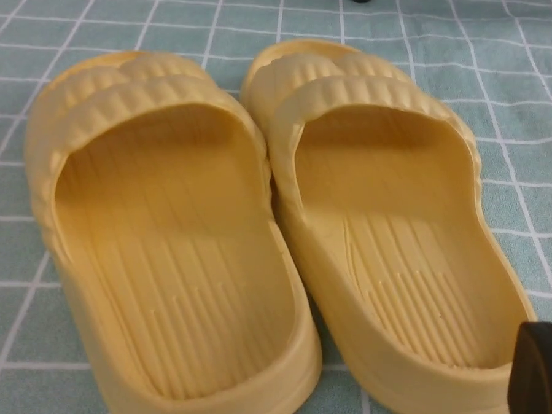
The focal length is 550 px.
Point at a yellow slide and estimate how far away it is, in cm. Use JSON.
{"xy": [147, 166], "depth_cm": 27.6}
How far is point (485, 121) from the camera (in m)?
0.358
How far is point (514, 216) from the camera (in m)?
0.300
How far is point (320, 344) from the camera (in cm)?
23.3
